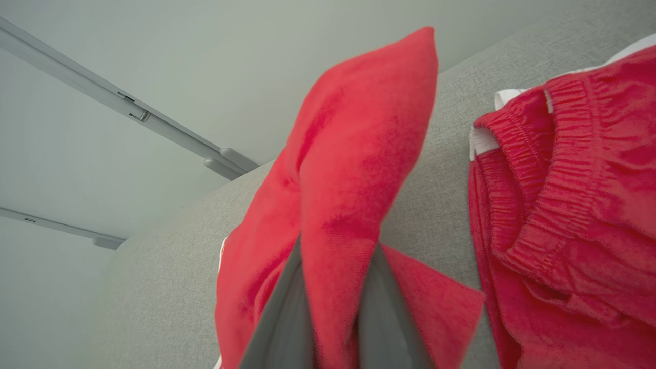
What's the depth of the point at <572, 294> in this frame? 100 millimeters
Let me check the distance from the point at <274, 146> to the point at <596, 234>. 692 millimeters
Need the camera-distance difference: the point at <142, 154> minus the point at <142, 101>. 146 millimeters
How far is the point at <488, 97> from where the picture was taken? 183 millimeters
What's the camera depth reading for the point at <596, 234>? 96 millimeters
